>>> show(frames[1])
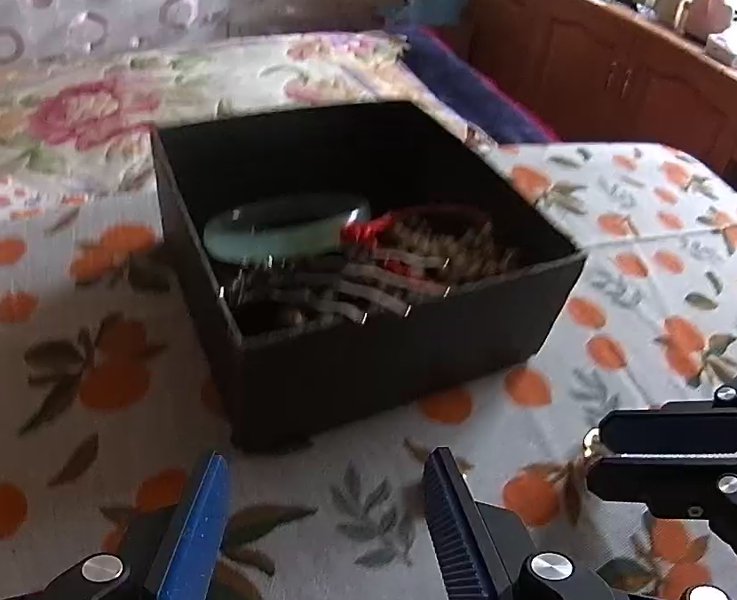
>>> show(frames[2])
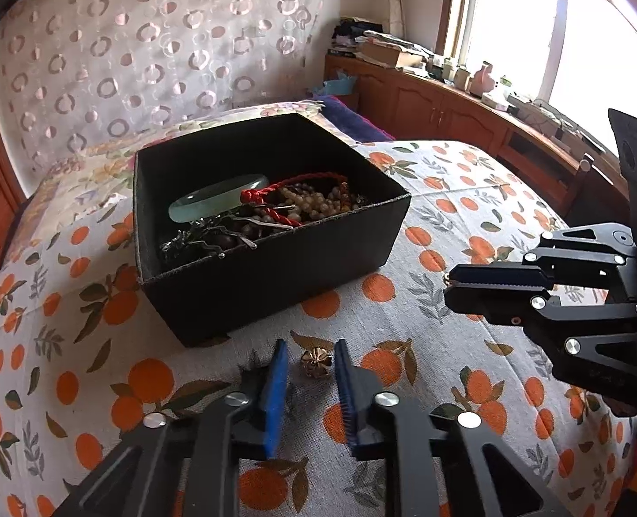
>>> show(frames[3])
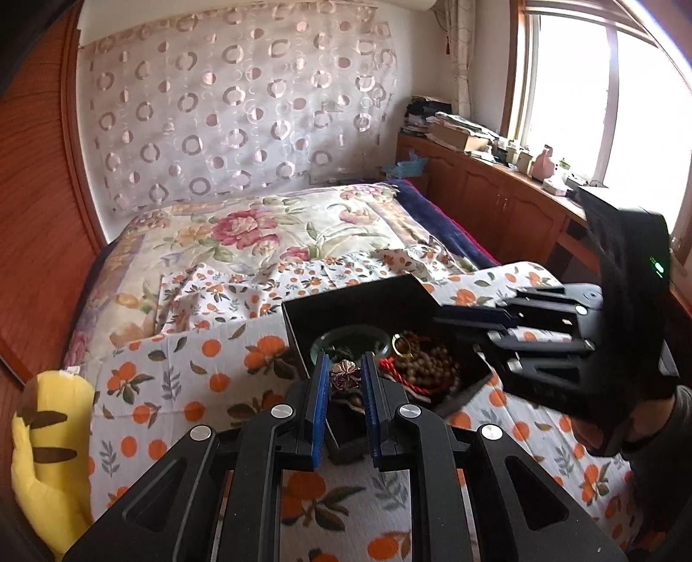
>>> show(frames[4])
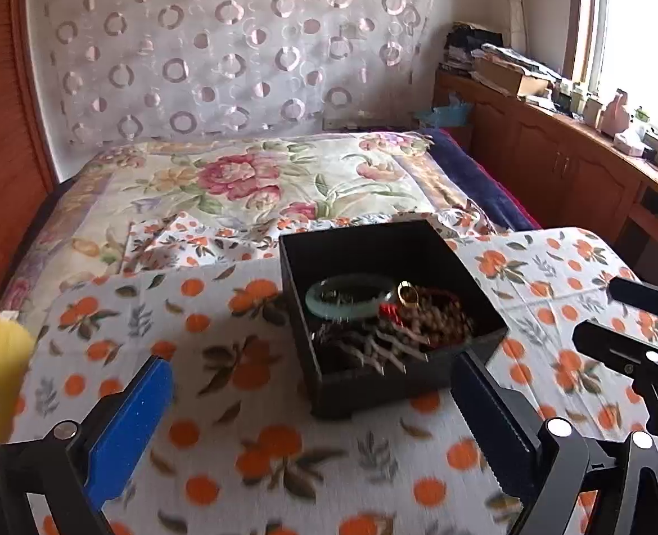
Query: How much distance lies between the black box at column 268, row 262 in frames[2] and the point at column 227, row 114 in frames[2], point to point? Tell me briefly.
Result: Just about 48.4 in.
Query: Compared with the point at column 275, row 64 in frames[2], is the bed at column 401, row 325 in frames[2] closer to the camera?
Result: yep
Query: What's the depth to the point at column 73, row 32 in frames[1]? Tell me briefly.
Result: Maybe 61.3 in.
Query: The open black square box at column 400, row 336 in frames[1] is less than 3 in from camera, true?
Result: nope
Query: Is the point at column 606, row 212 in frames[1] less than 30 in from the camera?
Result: yep
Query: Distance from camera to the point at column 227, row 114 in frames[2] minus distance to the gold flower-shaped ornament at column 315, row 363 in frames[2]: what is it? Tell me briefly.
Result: 37.3 in, approximately.
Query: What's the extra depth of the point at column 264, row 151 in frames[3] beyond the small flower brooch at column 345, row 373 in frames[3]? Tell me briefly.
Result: Close to 60.0 in.
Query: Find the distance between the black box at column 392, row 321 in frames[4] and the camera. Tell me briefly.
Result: I'd say 9.1 in.
